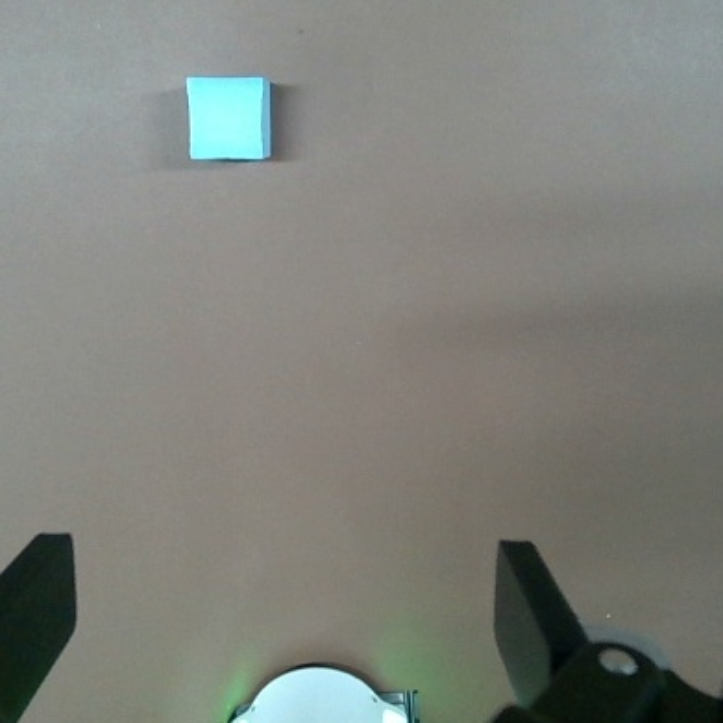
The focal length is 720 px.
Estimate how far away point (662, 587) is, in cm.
70.0
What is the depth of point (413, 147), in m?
0.61
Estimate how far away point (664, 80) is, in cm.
59.3
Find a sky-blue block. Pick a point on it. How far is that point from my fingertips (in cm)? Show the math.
Where the fingertips would meet: pixel (286, 582), depth ≈ 16.4 cm
Sky-blue block: pixel (228, 108), depth ≈ 54.8 cm
Forward = object depth − fingertip depth = 54.8 − 16.4 = 38.4 cm
Right of the fingertips ≈ -6.8 cm
Down from the fingertips ≈ -21.8 cm
Distance = √(forward² + right² + down²) = √(38.4² + (-6.8)² + (-21.8)²) = 44.7 cm
